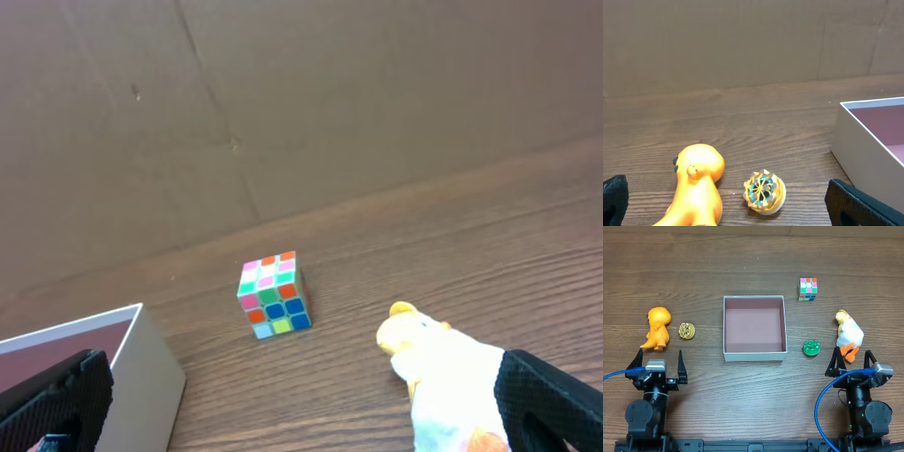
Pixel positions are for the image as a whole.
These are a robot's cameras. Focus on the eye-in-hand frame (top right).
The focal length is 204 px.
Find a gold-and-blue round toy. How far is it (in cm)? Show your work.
Pixel: (765, 192)
Edge pixels: (750, 208), (778, 177)
Size in pixels = sqrt((778 - 750)^2 + (208 - 177)^2) = 42 px
Real size: about 5.1 cm
Depth = focal length * real size / size in pixels = 204 * 5.1 / 42 = 24.8 cm
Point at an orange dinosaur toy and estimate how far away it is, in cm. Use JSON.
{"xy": [697, 185], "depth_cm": 22.5}
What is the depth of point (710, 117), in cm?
47.4
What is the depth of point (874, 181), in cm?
23.2
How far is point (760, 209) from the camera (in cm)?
23.9
